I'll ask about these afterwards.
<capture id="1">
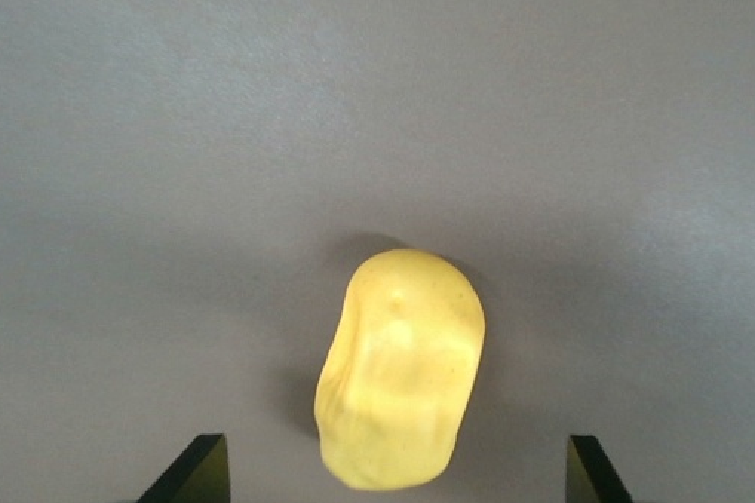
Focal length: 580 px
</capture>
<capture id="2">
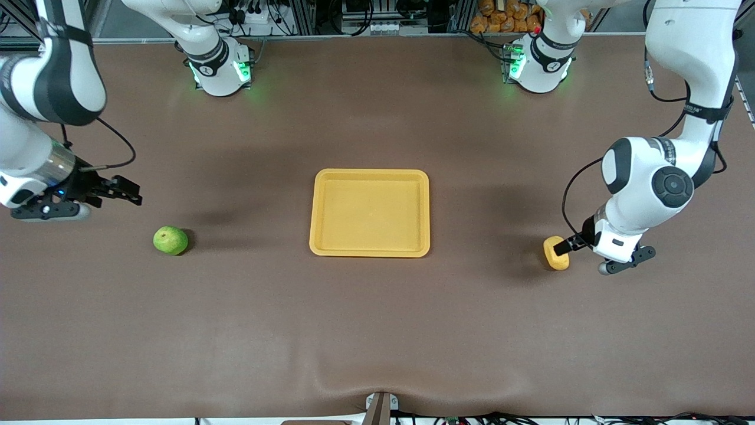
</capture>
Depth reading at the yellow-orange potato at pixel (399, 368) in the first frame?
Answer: 17.5cm.
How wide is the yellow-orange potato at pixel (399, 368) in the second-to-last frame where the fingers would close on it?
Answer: 4.8cm.
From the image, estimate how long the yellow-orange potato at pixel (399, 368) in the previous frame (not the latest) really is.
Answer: 7.8cm.
